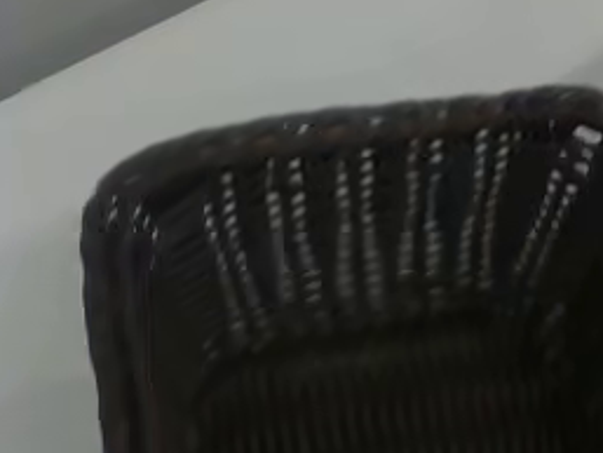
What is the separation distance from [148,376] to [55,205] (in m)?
0.183

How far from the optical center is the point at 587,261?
534 mm

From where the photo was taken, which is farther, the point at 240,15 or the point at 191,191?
the point at 240,15

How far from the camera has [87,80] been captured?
67.6 centimetres

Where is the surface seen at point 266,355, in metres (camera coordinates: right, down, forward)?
(-0.014, 0.050, 0.558)

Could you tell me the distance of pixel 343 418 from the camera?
1.771 ft

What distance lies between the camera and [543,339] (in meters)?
0.558

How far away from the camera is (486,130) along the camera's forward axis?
51.0 cm

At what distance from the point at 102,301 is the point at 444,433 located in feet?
0.486

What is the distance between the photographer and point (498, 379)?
21.64 inches

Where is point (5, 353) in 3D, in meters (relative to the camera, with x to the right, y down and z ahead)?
(-0.120, 0.052, 0.584)

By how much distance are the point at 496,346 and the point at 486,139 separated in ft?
0.297

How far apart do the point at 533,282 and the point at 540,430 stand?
0.200 feet

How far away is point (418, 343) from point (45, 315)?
155mm

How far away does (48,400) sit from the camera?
1.865 feet

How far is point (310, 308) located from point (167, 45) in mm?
184

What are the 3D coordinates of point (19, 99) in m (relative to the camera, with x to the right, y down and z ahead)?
(-0.128, -0.057, 0.671)

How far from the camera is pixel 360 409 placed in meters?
0.543

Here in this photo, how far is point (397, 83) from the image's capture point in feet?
2.181
